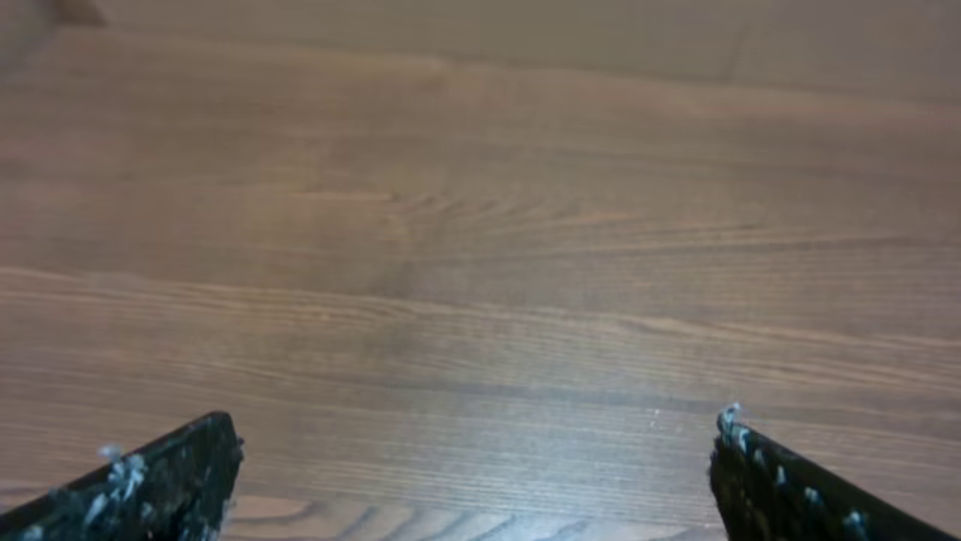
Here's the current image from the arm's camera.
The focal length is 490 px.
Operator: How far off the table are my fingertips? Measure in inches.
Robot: 10.1 inches
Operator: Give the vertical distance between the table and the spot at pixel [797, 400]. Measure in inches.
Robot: 0.0 inches
